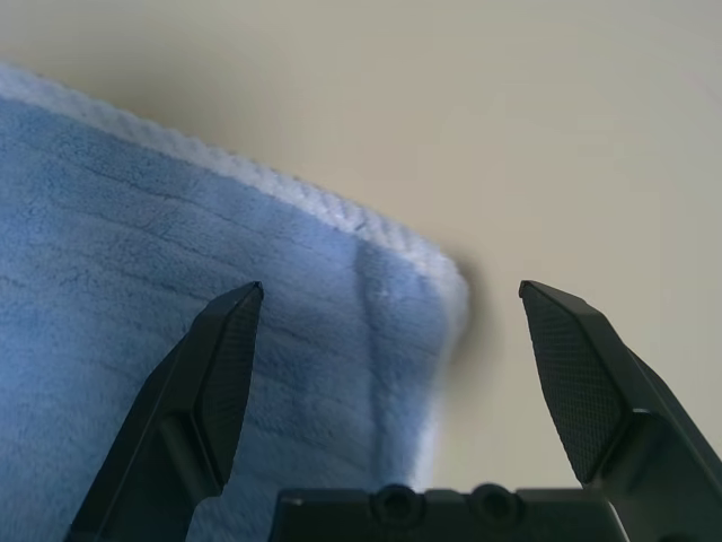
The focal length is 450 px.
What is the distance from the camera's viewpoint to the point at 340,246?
13.4 centimetres

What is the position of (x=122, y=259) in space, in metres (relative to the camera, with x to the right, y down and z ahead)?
(-0.066, -0.003, 0.125)

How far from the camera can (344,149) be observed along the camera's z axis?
14.1cm

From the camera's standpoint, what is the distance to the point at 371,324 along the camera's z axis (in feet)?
0.424

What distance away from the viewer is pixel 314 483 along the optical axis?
0.385 ft

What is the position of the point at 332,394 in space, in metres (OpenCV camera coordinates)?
(-0.006, 0.035, 0.124)

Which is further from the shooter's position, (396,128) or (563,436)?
(396,128)

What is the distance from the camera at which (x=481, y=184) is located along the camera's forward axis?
0.143m

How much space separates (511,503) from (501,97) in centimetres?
13.0

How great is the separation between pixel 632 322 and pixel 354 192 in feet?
0.320

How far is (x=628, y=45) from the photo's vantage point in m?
0.160

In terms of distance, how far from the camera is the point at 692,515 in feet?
0.222

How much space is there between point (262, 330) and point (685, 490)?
3.89 inches

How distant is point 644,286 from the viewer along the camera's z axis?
14.3 cm

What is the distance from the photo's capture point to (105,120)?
138mm

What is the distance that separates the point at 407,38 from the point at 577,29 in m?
0.063

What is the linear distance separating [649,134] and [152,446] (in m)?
0.177

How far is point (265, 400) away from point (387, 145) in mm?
86

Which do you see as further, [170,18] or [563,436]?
[170,18]

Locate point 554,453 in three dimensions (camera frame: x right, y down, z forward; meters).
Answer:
(0.058, 0.053, 0.128)

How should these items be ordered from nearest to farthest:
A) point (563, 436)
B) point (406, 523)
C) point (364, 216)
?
point (406, 523)
point (563, 436)
point (364, 216)

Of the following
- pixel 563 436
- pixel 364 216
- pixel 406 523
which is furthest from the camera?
pixel 364 216

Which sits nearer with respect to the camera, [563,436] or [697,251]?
[563,436]
